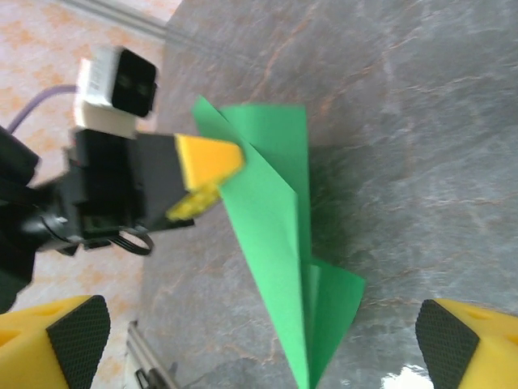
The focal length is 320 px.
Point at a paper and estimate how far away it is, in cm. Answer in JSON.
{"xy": [312, 297], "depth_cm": 19.0}
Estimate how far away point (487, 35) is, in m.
0.172
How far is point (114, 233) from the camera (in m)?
0.207
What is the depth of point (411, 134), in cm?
20.4
